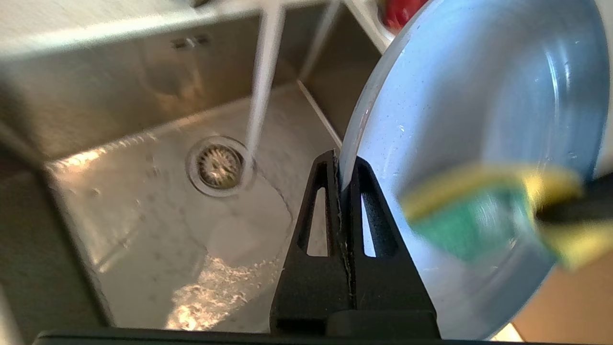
Question: For this image, determine the depth of the drain strainer at (216,161). (in cm) Reply in plain English.
Answer: The depth is 57.3cm.

Question: How wide is the drain strainer at (216,161), for grasping purposes in cm? Reply in plain English.
Answer: 10.2cm or so.

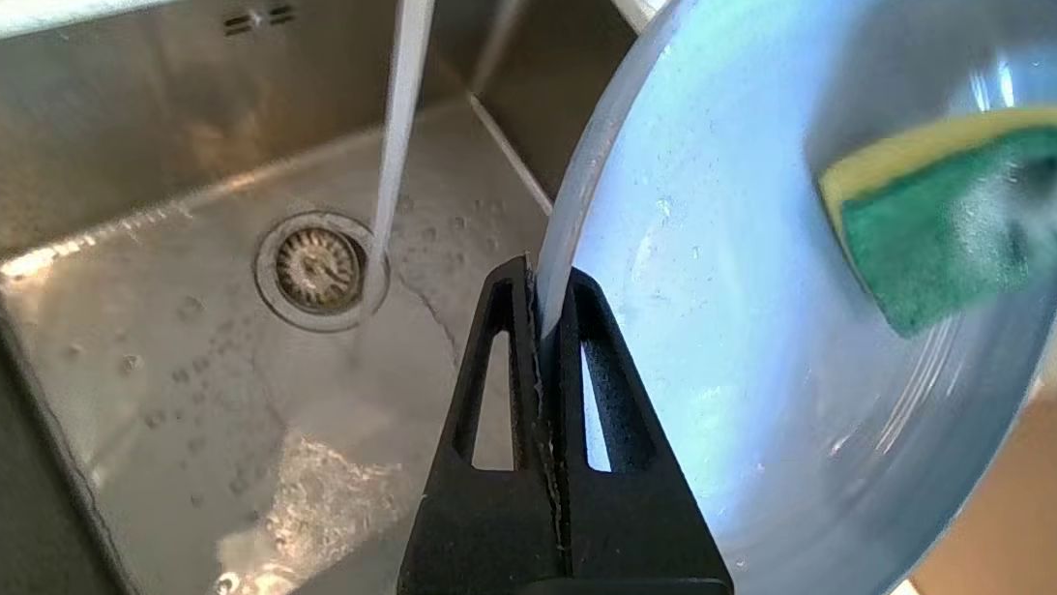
Question: For this image, determine the depth of the sponge. (in cm) Reply in plain English.
Answer: The depth is 18.0cm.

